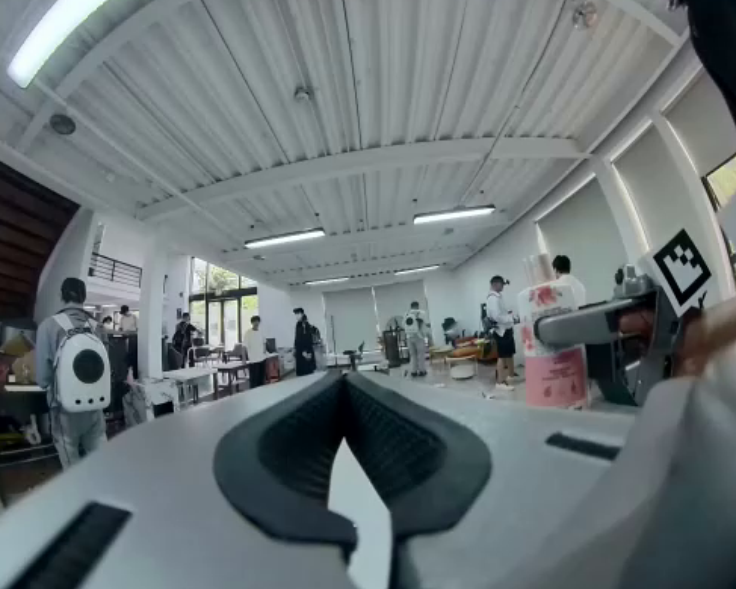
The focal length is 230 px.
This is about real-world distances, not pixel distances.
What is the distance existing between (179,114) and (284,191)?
4.601ft

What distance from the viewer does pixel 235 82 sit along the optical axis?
3.192 feet

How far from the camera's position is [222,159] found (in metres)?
1.643

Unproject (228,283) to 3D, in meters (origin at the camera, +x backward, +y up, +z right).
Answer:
(-5.545, 0.242, -3.773)

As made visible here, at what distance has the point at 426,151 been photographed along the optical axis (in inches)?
74.72

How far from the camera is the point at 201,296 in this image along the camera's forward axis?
5445 mm

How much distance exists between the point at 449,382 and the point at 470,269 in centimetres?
279.7

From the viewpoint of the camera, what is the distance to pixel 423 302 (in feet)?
18.279

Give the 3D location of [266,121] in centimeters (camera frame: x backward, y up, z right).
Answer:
(-138.4, 136.0, -78.5)

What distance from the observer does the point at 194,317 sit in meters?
5.386

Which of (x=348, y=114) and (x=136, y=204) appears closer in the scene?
(x=348, y=114)

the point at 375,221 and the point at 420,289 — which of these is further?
the point at 420,289

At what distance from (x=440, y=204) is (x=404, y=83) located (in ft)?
7.041

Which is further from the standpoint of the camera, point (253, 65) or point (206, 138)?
point (206, 138)

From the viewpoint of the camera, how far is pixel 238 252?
12.637ft

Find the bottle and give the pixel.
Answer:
(549, 354)

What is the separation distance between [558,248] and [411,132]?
335.8 centimetres

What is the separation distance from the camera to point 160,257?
7.540 feet
